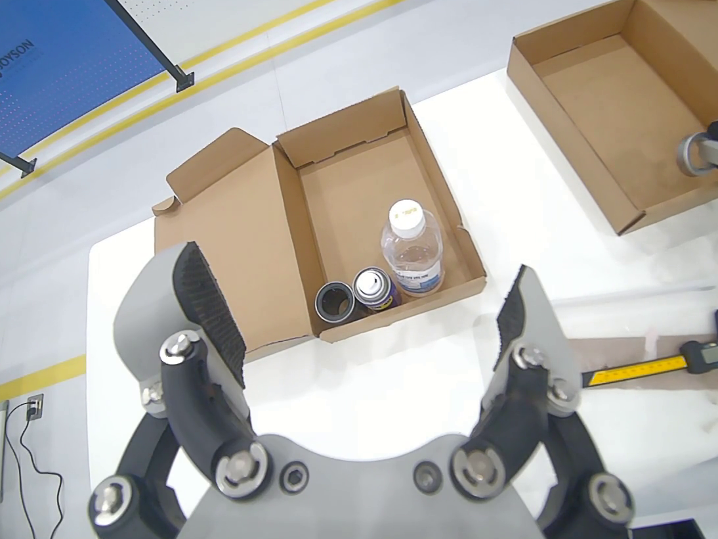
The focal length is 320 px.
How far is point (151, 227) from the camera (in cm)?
57.9
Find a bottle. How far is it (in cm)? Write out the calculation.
Location: (410, 242)
Edge pixels: (382, 249), (442, 246)
Size in pixels = sqrt((442 - 382)^2 + (249 - 246)^2) = 60 px
Physical size: about 5.9 cm
Distance = focal length * physical size / size in pixels = 320 * 5.9 / 60 = 31.5 cm
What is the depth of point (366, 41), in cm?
180.5
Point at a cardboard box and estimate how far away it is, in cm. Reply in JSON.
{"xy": [623, 78], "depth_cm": 46.4}
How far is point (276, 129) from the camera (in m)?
1.72
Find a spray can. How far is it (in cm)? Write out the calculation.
Location: (375, 290)
Edge pixels: (360, 301), (390, 280)
Size in pixels = sqrt((390 - 360)^2 + (301 - 280)^2) = 37 px
Physical size: about 4.1 cm
Distance = focal length * physical size / size in pixels = 320 * 4.1 / 37 = 35.5 cm
